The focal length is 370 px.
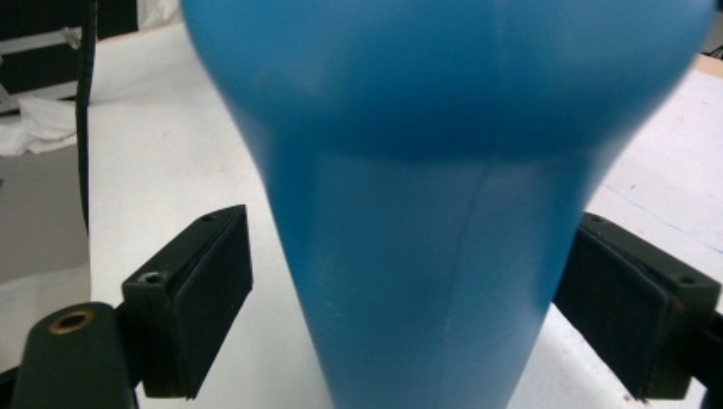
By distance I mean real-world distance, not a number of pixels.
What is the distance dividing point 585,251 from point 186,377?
0.085m

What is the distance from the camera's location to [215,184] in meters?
0.260

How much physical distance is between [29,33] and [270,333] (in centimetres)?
182.1

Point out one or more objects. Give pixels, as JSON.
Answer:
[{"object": "blue bottle", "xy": [427, 212]}]

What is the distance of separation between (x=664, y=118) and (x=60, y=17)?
1.862 meters

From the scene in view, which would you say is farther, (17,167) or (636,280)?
(17,167)

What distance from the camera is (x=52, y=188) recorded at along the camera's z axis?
4.294 ft

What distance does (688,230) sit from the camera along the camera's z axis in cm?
20.7

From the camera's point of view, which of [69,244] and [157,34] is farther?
[69,244]

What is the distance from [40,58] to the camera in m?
1.436

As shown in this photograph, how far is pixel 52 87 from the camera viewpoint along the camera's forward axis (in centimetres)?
151.1

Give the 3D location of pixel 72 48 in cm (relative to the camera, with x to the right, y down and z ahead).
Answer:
(-114.5, -61.7, 146.0)

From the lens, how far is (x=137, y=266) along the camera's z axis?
21.3 centimetres

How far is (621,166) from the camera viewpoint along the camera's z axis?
9.81 inches

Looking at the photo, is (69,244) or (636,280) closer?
(636,280)

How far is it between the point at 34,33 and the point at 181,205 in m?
1.701

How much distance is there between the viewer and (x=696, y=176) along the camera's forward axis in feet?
0.780

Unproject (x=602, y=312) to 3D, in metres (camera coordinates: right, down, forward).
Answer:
(0.051, 0.023, 0.077)
